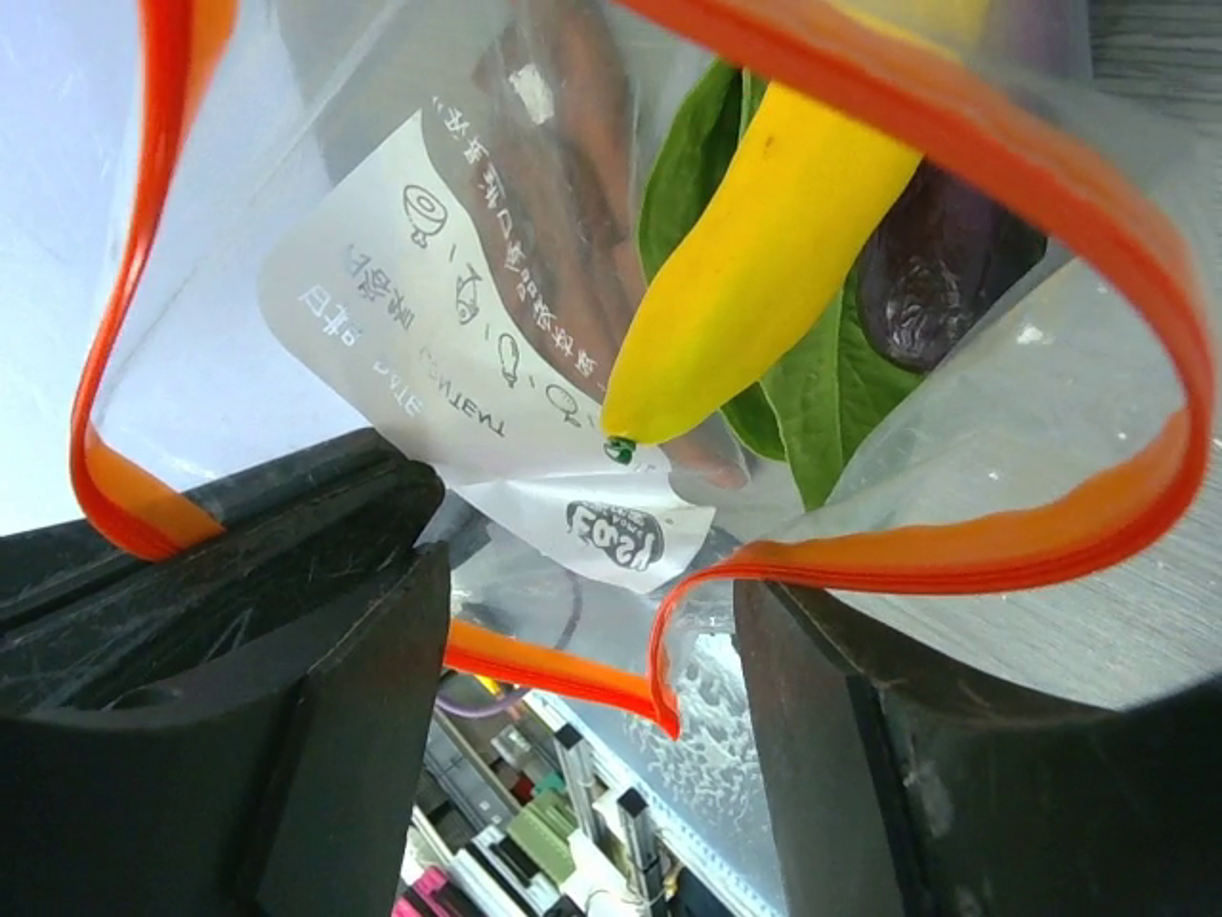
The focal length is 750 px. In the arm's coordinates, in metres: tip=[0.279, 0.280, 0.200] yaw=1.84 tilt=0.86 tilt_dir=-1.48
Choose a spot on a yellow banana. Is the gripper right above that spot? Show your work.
Yellow banana: at (812, 180)
Going straight down, the gripper lands at: (1030, 261)
Error right in the image ≈ -0.014 m
Error up in the image ≈ 0.052 m
Image right, in the arm's axes = (cos(yaw), sin(yaw)) = (cos(1.84), sin(1.84)) = (-0.266, 0.964)
Image up, in the arm's axes = (-sin(yaw), cos(yaw)) = (-0.964, -0.266)
Move = error right × image right + error up × image up = -0.014 × (-0.266, 0.964) + 0.052 × (-0.964, -0.266) = (-0.046, -0.027) m
New position = tip + move = (0.279, 0.280) + (-0.046, -0.027) = (0.233, 0.253) m
Distance to move = √((-0.046)² + (-0.027)²) = 0.053 m
Lined up (within 0.02 m)? 0.053 ≥ 0.02, so no
